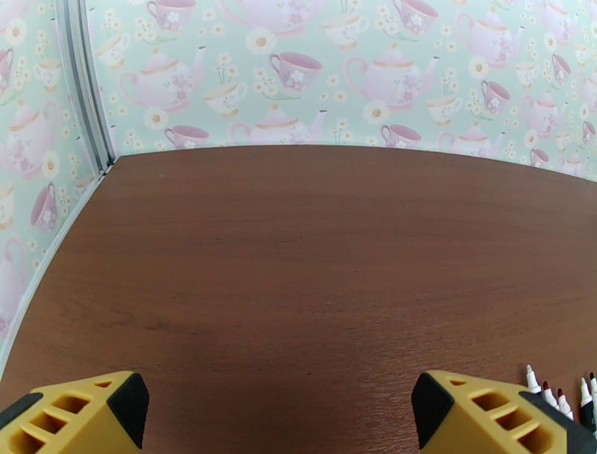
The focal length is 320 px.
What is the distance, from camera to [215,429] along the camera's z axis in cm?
15.7

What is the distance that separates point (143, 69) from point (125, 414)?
0.425 meters

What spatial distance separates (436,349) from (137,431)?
0.637ft

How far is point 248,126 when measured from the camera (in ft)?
1.389

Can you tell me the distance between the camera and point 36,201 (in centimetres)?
29.0

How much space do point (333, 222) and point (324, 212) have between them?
0.015 meters

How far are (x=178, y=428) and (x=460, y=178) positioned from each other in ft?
1.324

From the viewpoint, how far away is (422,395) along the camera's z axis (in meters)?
0.082

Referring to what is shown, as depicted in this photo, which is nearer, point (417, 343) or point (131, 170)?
point (417, 343)

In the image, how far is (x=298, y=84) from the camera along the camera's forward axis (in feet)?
1.252

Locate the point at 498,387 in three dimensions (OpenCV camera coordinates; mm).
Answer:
(60, 42, 64)

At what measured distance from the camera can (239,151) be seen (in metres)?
0.395

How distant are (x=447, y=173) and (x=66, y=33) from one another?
1.807ft

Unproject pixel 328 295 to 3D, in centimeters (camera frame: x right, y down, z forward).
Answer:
(3.3, 4.3, 23.2)

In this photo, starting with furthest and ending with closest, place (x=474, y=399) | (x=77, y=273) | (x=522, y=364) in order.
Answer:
(x=77, y=273) → (x=522, y=364) → (x=474, y=399)

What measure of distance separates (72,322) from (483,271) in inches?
14.20

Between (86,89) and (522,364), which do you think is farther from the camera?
(86,89)

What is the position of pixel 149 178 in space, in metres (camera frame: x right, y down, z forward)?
(-0.164, -0.072, 0.355)

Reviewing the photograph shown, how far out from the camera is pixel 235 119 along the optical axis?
416 mm

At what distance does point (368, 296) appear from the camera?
0.229 metres

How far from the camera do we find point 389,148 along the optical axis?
0.406 m

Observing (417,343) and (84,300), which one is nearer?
(417,343)

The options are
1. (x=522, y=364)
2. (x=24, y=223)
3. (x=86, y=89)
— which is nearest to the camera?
(x=522, y=364)
